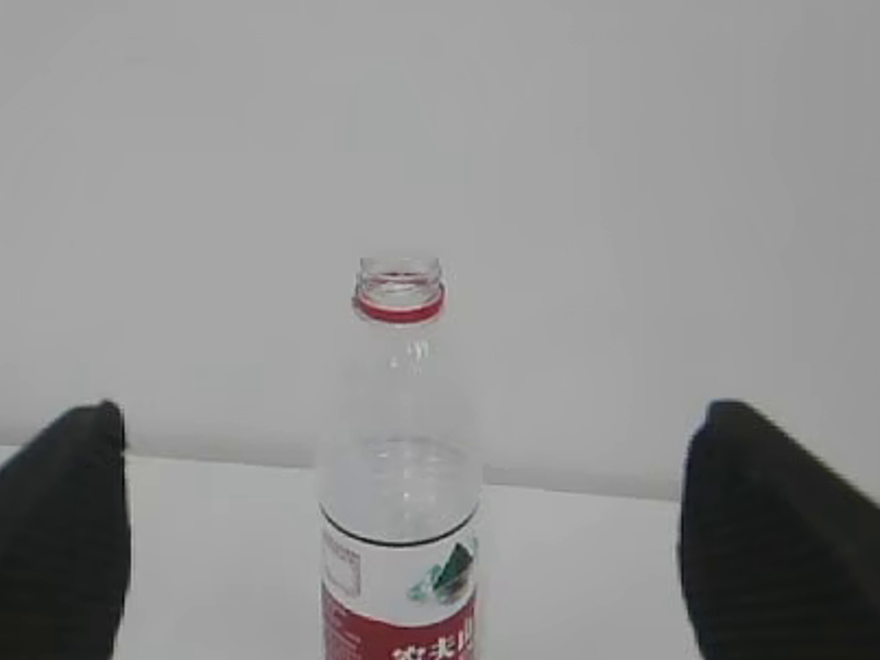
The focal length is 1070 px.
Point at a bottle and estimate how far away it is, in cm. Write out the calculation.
Position in the image: (400, 453)
Endpoints: (322, 517), (477, 517)
Size in pixels = 477 - 322 = 155 px
Actual size ≈ 5.7 cm
Distance = focal length · actual size / size in pixels = 1070 · 5.7 / 155 = 39.3 cm
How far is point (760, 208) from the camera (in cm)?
53.3
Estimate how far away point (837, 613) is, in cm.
8.4
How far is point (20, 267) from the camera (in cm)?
61.3
